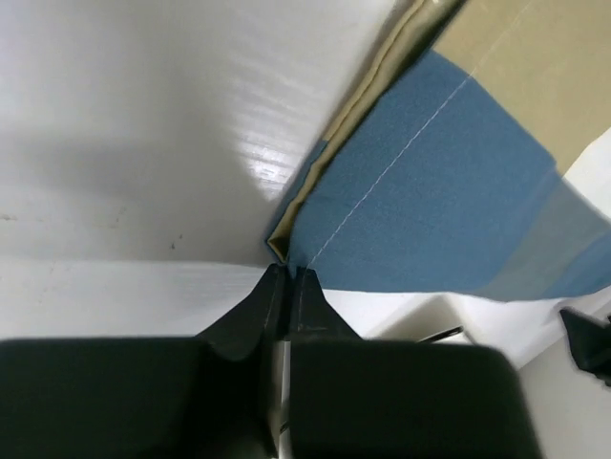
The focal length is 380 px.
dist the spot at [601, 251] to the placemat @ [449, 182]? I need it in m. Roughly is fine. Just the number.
0.28
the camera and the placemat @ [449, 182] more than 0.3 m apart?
no
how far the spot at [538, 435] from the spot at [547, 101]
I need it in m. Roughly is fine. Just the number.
0.85
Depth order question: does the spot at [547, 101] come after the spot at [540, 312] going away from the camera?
no
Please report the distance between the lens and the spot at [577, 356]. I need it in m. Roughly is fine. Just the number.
0.46
